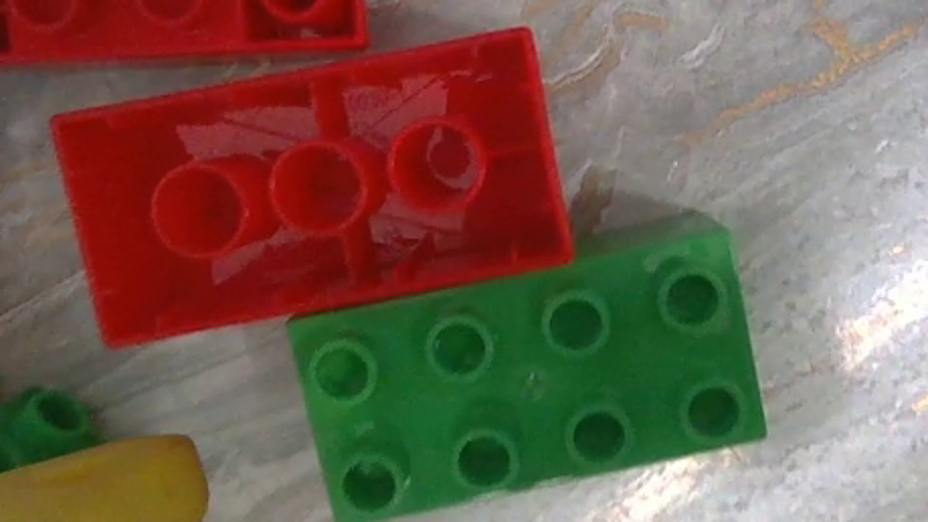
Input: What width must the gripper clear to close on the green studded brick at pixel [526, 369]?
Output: Roughly 0.029 m
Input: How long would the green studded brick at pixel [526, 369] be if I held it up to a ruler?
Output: Roughly 0.063 m
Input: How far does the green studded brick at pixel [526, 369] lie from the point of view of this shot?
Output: Roughly 0.110 m
